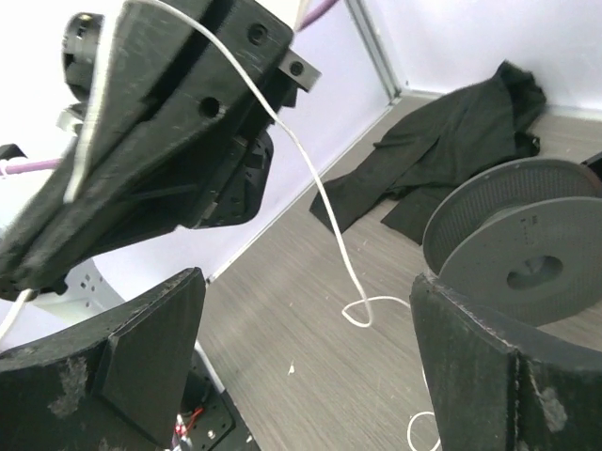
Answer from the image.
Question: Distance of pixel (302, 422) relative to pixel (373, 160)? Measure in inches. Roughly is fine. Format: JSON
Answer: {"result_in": 20}

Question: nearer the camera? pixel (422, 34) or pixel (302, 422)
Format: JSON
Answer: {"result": "pixel (302, 422)"}

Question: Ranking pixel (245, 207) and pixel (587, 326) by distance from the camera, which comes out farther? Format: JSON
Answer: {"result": "pixel (587, 326)"}

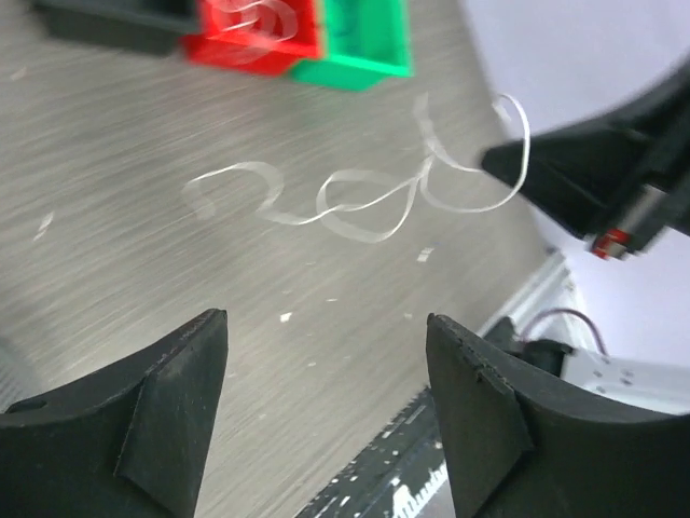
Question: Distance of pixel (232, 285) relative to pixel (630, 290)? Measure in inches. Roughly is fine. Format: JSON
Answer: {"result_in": 27}

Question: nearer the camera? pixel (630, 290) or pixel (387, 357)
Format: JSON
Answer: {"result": "pixel (387, 357)"}

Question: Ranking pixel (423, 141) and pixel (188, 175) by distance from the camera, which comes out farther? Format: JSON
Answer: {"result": "pixel (423, 141)"}

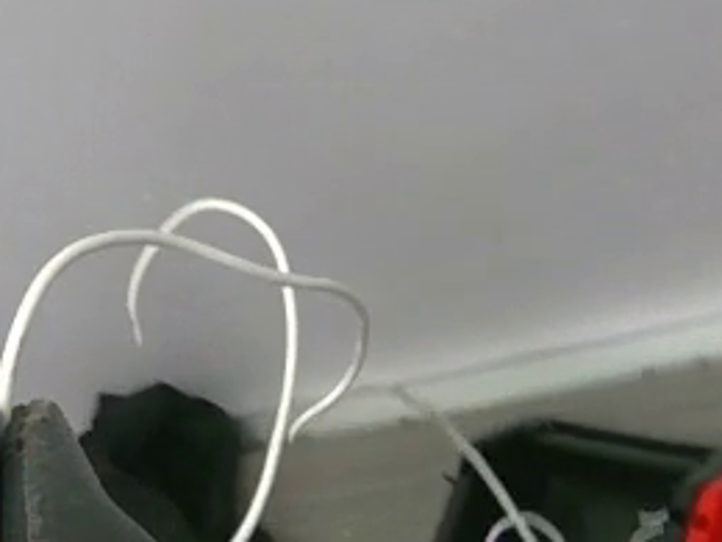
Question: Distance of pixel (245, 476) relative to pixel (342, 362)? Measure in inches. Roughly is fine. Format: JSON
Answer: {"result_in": 4}

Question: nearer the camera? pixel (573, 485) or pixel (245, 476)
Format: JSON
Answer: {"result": "pixel (573, 485)"}

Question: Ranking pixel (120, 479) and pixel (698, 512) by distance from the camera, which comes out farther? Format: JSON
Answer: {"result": "pixel (120, 479)"}

